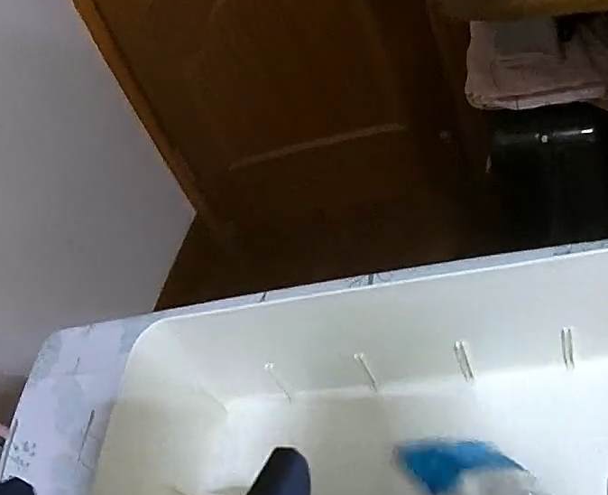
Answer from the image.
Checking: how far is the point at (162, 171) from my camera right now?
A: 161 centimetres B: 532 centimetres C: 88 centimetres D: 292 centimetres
A: 161 centimetres

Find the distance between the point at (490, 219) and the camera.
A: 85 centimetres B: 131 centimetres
B: 131 centimetres

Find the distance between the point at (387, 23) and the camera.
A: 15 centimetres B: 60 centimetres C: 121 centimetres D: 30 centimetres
C: 121 centimetres

